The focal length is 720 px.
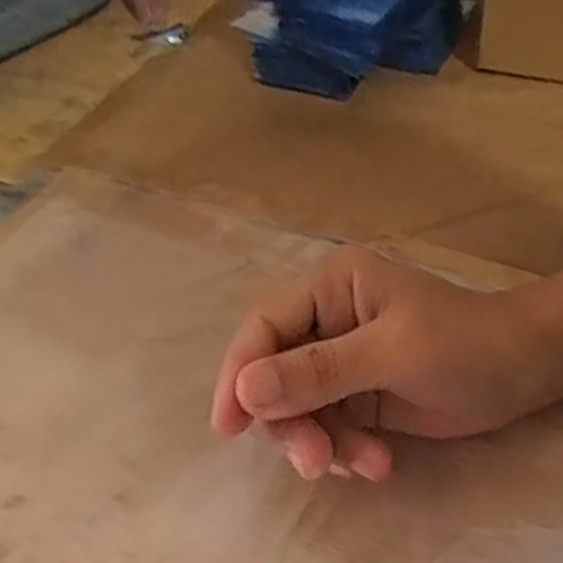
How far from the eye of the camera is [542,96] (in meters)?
0.455

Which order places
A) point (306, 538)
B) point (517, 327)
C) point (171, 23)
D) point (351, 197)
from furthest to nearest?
point (171, 23) > point (351, 197) > point (306, 538) > point (517, 327)

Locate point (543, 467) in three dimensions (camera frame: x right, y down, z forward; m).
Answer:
(0.107, 0.076, 0.284)

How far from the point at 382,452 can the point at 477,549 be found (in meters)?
0.059

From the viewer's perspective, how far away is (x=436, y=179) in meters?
0.410

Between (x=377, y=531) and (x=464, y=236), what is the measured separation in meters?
0.172

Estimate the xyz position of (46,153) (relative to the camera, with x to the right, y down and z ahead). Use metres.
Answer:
(-0.156, -0.086, 0.511)

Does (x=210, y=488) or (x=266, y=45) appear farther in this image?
(x=266, y=45)

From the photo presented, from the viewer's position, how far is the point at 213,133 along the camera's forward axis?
1.573 feet

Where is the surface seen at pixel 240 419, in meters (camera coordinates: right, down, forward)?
(-0.013, 0.047, 0.244)

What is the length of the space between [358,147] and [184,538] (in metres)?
0.255

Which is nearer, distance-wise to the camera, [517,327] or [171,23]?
[517,327]

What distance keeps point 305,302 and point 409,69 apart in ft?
0.956

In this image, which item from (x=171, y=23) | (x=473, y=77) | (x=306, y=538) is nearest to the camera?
(x=306, y=538)

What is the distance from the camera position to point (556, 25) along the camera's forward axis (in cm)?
44.2

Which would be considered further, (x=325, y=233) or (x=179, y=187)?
(x=179, y=187)

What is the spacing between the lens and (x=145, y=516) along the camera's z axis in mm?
298

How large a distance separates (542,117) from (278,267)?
7.94 inches

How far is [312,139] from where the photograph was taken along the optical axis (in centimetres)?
45.3

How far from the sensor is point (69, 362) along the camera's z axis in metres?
0.361

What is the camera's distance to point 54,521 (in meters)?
0.305

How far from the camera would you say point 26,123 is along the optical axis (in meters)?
0.533

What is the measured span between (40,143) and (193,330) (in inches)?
9.15
